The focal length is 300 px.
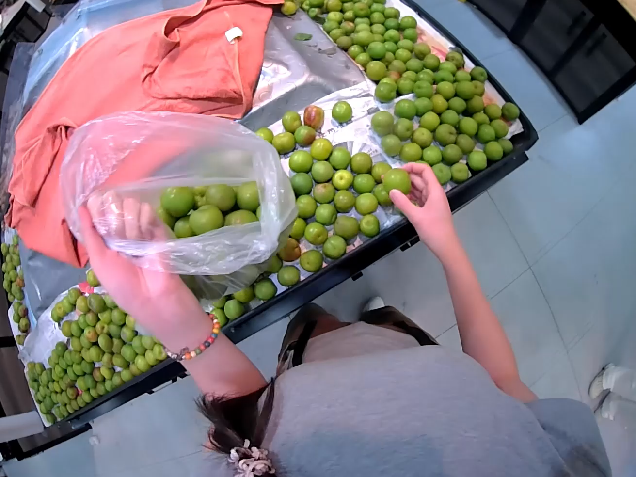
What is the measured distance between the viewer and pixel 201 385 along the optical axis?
10.59 inches

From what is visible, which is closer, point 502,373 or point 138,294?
point 138,294

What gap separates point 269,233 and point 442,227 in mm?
222

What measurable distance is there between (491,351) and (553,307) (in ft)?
4.669

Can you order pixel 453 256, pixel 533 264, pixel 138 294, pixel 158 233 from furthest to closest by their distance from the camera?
pixel 533 264 → pixel 453 256 → pixel 158 233 → pixel 138 294

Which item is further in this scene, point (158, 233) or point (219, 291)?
point (219, 291)

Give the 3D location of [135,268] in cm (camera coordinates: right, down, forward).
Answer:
(-14.4, 2.2, 20.2)

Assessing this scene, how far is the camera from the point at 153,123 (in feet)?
0.665

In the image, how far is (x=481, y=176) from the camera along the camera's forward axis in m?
0.467

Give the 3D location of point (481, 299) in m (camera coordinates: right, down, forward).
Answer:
(0.214, 0.080, 0.347)

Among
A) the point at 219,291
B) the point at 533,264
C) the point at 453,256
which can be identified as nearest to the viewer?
the point at 219,291

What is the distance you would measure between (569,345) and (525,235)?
732 millimetres

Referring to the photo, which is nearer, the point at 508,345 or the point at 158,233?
the point at 158,233

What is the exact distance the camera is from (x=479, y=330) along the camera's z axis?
1.107 feet

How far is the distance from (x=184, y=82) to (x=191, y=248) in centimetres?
36.4

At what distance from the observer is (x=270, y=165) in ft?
0.845

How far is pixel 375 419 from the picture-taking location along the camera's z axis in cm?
19.4

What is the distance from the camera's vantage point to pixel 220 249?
0.769 feet

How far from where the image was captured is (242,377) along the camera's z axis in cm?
29.5

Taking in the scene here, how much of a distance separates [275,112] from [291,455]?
1.644 ft

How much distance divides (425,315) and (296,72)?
3.950ft

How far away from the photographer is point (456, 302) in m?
0.361

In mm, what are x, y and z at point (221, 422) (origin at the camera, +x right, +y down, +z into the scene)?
(-75, 136, 186)
